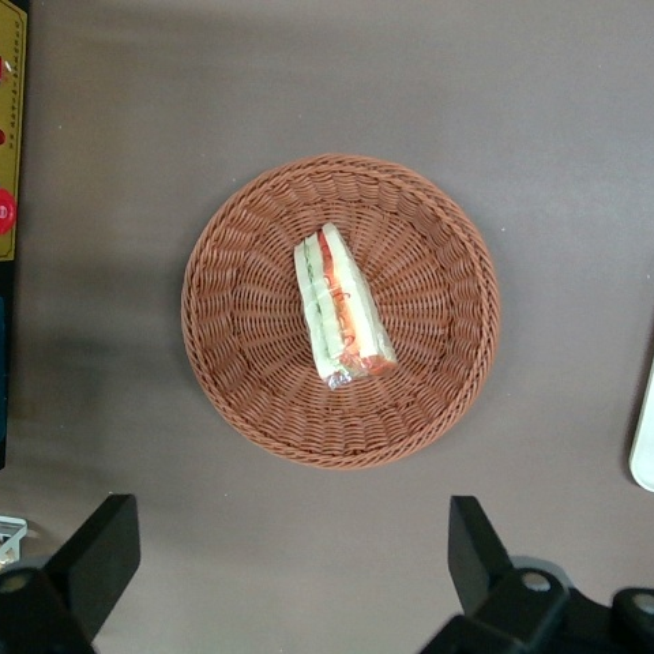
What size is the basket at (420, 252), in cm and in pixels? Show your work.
True size ≈ 29.0 cm
Opposite edges: (183, 299), (497, 324)
Size in the image = √((497 - 183)² + (324 - 299)²) = 315 px
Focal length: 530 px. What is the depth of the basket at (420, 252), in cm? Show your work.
Distance from the camera = focal length × true size / size in the image = 530 × 29.0 / 315 = 48.8 cm
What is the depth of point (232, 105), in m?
0.51
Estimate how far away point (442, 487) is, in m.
0.57
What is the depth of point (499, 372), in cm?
54.3
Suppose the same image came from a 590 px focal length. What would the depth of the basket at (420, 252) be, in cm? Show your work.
Distance from the camera = focal length × true size / size in the image = 590 × 29.0 / 315 = 54.3 cm
